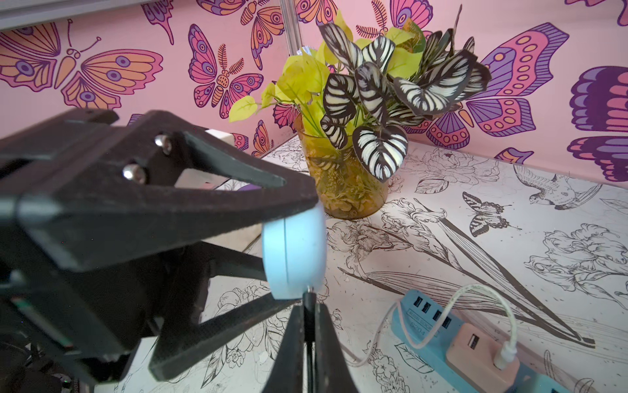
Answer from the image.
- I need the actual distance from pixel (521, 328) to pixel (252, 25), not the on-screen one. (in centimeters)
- 77.8 centimeters
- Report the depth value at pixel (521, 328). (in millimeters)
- 246 millimeters
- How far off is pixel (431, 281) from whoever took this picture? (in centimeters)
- 30.3 centimeters
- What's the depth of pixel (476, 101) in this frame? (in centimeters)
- 45.2 centimeters
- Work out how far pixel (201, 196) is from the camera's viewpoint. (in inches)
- 2.7 inches
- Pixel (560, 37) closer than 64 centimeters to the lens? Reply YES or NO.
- YES
